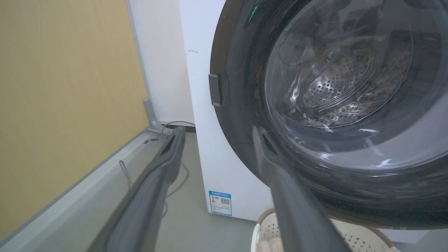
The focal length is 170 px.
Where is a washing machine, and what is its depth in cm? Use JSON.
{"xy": [210, 157], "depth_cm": 45.2}
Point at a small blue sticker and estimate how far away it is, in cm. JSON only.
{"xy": [220, 202], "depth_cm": 53.5}
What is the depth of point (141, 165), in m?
0.877
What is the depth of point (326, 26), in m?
0.285
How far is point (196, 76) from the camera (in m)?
0.351
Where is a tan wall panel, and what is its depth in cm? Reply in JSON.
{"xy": [69, 87], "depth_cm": 61.6}
